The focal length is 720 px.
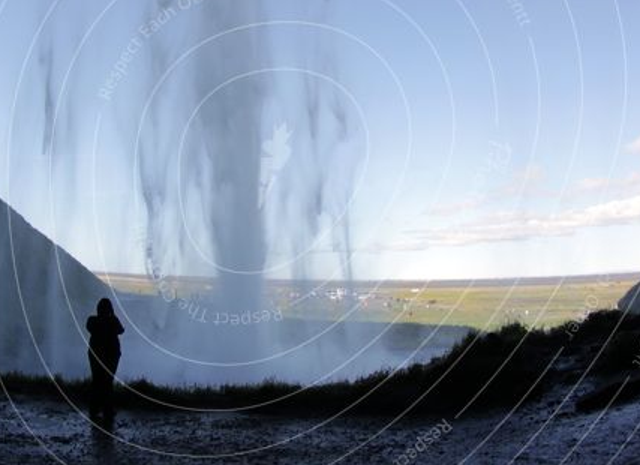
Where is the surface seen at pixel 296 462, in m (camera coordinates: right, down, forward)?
(-0.45, 4.09, 13.00)

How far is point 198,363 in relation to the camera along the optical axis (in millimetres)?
39078

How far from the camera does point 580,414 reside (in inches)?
518

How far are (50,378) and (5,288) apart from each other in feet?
117

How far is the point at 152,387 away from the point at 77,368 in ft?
89.4

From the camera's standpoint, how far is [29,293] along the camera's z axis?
54.2 metres

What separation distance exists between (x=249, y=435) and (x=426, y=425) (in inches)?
145

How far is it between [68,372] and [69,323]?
15.2 metres

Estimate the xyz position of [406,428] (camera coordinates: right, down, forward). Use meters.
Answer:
(1.74, 3.97, 14.99)

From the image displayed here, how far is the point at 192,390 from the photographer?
777 inches

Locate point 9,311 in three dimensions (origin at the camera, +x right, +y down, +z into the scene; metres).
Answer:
(-21.18, 5.37, 48.10)

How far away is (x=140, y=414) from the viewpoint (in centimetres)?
1723

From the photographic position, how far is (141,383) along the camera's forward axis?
2022 centimetres

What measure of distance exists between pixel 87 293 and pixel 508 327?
171ft

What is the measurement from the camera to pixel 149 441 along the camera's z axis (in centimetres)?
1438

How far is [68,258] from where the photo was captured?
6393 centimetres

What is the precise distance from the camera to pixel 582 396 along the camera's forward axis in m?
14.2

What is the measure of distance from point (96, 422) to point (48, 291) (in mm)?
46407
